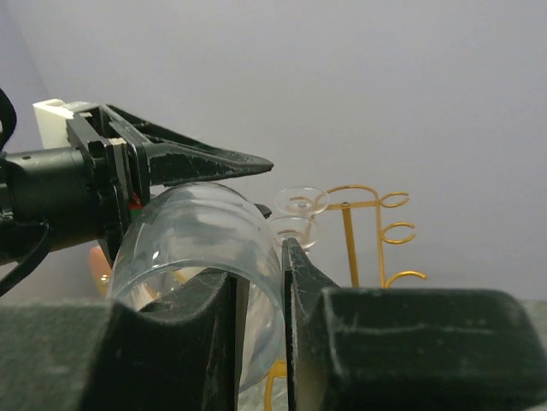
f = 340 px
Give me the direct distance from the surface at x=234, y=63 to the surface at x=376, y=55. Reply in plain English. The direct distance between the surface at x=234, y=63 and the surface at x=376, y=55 works out to 0.228m.
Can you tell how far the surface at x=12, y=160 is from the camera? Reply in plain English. Measured from the camera, the surface at x=12, y=160 is 0.167m away.
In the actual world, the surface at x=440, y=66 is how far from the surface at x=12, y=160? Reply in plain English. A string stretched from the surface at x=440, y=66 to the surface at x=12, y=160 would measure 0.529m.
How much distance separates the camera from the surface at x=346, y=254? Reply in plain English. The camera is separated from the surface at x=346, y=254 by 0.702m.
